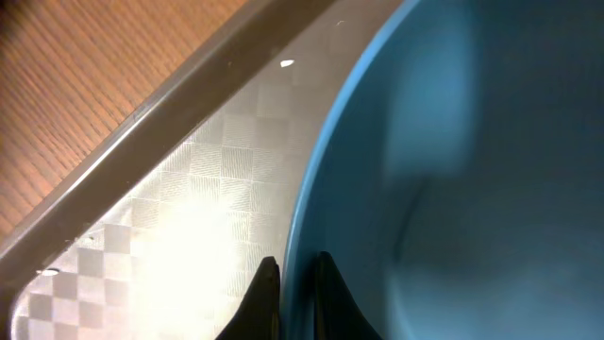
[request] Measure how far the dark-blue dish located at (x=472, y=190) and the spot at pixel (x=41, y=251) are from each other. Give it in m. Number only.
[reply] 0.179
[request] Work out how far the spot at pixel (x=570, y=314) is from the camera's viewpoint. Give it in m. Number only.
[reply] 0.108
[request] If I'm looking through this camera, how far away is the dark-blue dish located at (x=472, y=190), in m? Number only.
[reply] 0.109
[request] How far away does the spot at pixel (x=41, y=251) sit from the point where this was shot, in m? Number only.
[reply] 0.134
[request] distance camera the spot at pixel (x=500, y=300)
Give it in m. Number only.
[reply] 0.111
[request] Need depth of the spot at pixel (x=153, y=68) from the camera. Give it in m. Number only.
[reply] 0.119
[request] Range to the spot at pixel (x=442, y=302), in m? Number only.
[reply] 0.113
